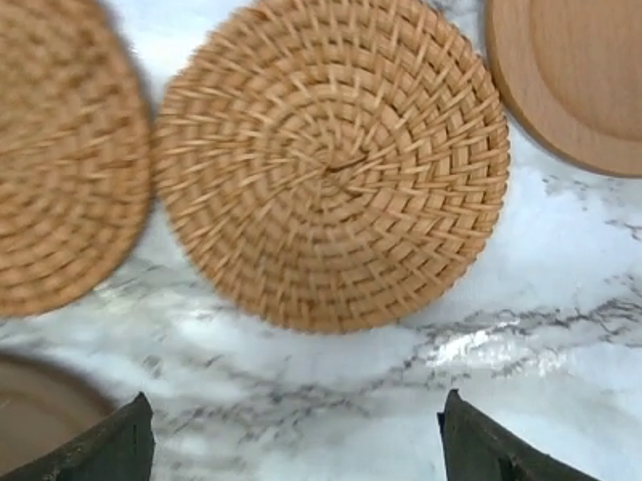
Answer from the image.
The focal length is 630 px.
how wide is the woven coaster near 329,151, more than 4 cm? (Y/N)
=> Y
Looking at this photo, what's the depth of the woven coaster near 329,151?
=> It's about 17.5 cm away.
